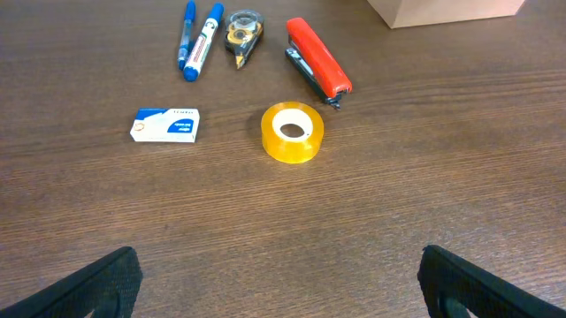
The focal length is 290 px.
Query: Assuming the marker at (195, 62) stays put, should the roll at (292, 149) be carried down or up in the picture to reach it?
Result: Up.
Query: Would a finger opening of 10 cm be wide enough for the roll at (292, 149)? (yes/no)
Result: Yes.
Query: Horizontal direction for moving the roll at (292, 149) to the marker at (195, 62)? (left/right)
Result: Left.
